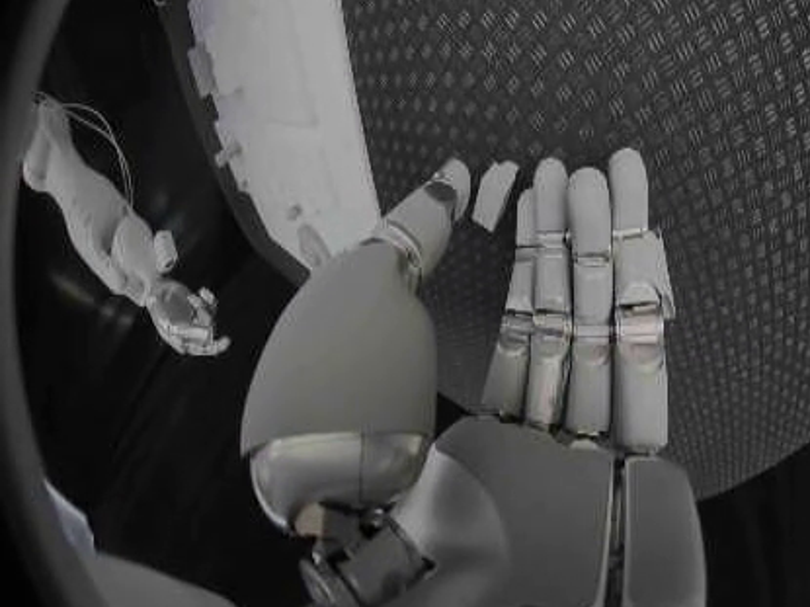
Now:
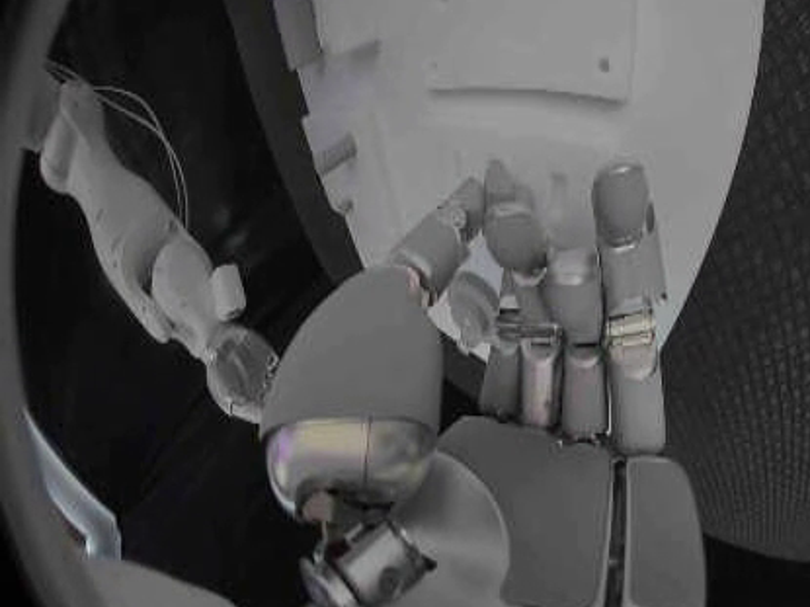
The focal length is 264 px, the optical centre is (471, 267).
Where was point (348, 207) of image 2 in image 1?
[245, 183]
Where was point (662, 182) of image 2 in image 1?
[343, 158]
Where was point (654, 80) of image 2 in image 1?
[324, 109]
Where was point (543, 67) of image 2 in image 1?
[288, 112]
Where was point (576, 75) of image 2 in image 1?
[297, 114]
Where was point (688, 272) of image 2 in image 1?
[373, 206]
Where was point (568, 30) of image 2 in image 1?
[290, 94]
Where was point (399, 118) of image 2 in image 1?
[257, 132]
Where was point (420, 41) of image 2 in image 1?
[255, 95]
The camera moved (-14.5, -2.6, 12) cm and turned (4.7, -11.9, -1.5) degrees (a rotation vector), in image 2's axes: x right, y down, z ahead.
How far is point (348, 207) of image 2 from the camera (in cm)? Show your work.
In image 1: (245, 183)
Lens distortion: too large to triangulate
Depth ≈ 28.1 cm
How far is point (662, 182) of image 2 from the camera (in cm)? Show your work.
In image 1: (343, 158)
Lens distortion: too large to triangulate
Depth ≈ 9.7 cm
